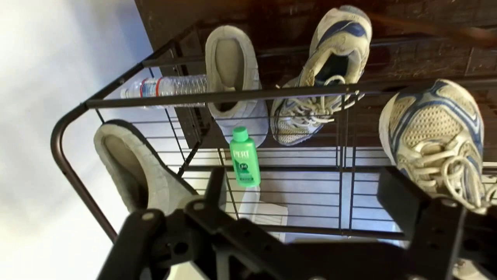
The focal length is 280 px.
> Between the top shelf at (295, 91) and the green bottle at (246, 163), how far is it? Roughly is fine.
~13 centimetres
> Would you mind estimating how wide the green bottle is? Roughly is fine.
~4 centimetres
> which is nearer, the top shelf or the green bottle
the top shelf
